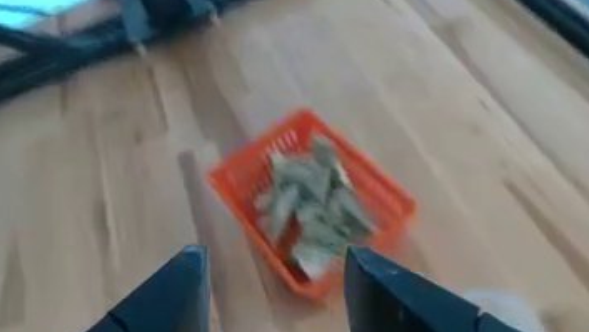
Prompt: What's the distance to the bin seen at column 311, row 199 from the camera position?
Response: 48.6 cm.

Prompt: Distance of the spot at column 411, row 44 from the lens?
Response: 63.9 cm.

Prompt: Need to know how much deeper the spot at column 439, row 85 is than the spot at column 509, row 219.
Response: 11.7 cm.

